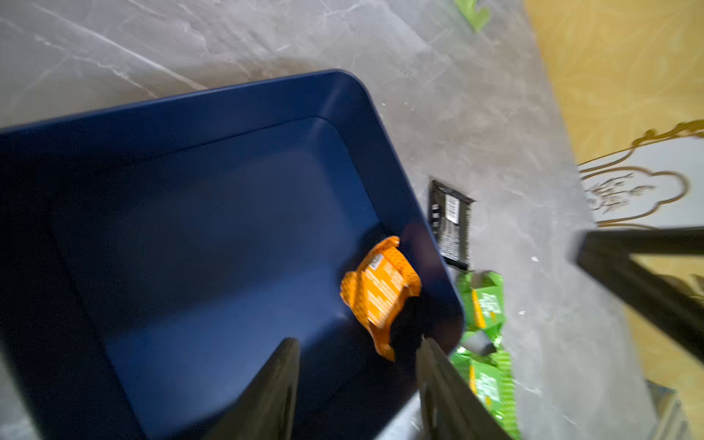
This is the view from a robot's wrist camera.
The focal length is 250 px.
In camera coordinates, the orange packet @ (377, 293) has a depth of 7.1 in.
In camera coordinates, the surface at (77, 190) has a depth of 5.4 in.
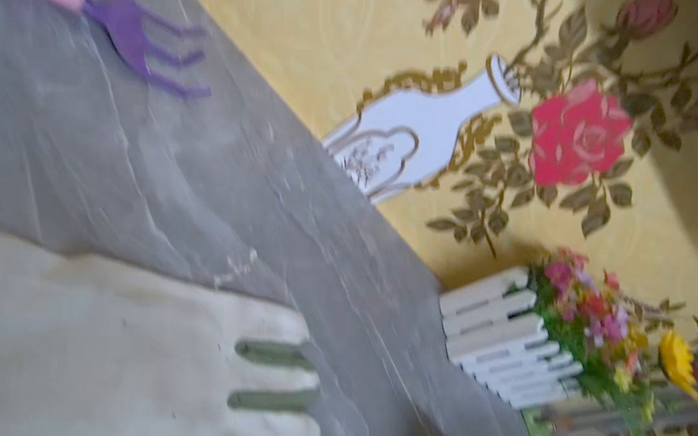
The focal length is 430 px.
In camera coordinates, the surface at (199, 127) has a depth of 14.8 in.
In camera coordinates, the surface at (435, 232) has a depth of 26.1 in.
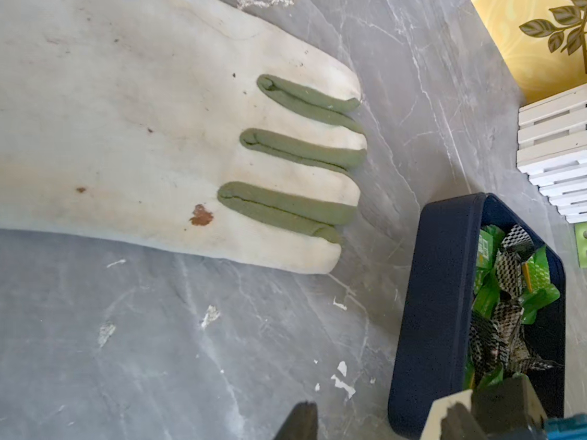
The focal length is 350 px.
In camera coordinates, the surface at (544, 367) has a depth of 11.3 in.
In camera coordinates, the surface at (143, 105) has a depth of 7.3 in.
